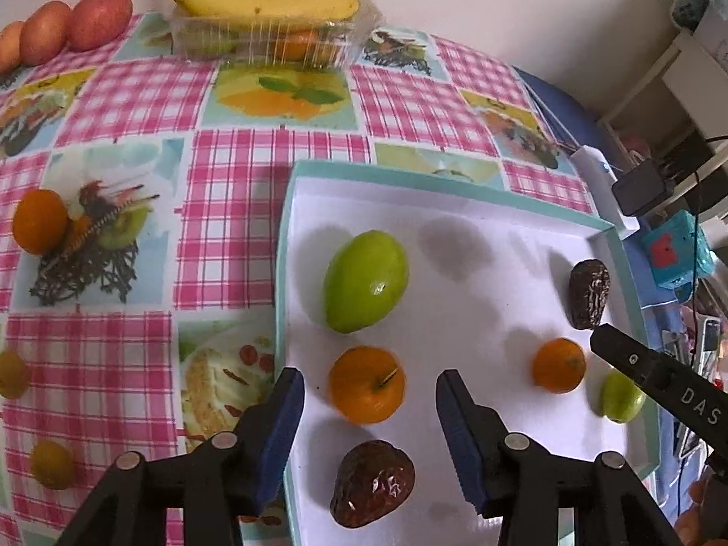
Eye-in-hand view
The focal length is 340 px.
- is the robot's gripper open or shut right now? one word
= open
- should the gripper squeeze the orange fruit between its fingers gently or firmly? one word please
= gently
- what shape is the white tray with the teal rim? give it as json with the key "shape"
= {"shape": "rectangular"}
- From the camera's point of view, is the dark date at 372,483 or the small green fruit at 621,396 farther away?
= small green fruit
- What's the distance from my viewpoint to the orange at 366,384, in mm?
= 141
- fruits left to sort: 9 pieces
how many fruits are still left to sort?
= there are 9 pieces left to sort.
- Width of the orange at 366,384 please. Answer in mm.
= 35
